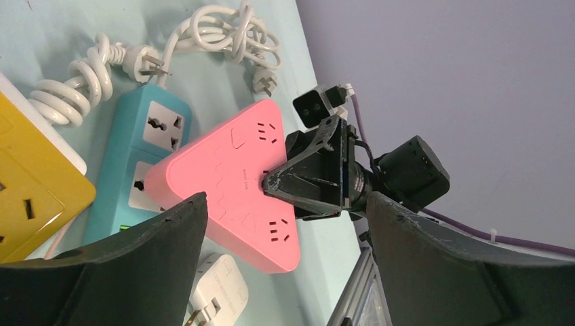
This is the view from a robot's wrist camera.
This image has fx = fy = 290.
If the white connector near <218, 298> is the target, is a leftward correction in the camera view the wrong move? no
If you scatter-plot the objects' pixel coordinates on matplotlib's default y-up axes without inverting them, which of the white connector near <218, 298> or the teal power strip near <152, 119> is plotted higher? the white connector
